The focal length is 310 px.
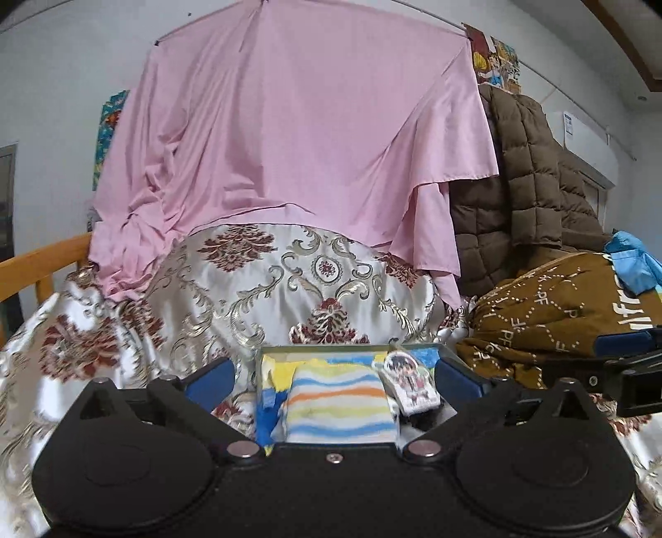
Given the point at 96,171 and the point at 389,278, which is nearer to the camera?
the point at 389,278

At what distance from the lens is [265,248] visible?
0.623 meters

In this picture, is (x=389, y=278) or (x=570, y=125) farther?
(x=570, y=125)

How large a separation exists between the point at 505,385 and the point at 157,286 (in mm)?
607

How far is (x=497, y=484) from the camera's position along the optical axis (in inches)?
1.72

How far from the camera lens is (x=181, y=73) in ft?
2.504

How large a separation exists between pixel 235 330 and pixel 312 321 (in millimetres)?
140

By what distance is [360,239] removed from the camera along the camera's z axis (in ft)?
3.183

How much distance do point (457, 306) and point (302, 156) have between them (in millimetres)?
645

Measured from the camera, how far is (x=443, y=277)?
75.8 cm

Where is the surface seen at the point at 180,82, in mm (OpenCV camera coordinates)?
(-516, -680, 771)

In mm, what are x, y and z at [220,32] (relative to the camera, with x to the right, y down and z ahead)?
(-399, -883, 752)

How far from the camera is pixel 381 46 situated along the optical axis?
3.001ft

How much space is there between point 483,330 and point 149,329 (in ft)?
1.959

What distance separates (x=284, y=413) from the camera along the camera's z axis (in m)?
0.314

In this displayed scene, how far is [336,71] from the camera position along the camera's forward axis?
897 mm

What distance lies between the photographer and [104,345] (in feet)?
1.063

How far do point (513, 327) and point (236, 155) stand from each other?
0.885 meters

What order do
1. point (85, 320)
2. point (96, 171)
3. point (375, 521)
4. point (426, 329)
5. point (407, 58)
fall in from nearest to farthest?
point (375, 521) → point (85, 320) → point (426, 329) → point (96, 171) → point (407, 58)

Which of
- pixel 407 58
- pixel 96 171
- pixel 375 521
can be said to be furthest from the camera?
pixel 407 58

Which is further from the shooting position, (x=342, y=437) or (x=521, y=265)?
(x=521, y=265)

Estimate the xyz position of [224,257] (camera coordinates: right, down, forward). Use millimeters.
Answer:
(-221, -58, 589)

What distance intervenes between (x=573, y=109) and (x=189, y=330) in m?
2.292
